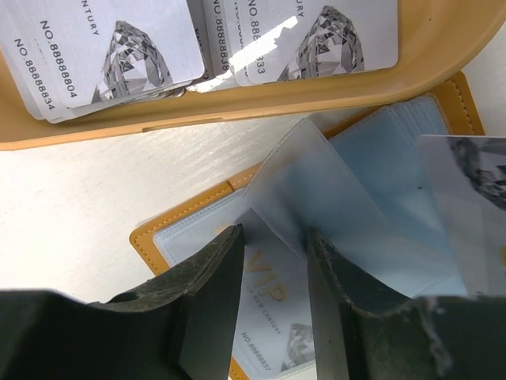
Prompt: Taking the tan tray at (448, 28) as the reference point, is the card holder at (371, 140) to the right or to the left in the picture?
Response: Left.

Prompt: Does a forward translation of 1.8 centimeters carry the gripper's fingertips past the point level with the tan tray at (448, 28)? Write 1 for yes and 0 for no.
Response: 0

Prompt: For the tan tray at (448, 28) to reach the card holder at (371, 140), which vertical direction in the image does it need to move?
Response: Down.

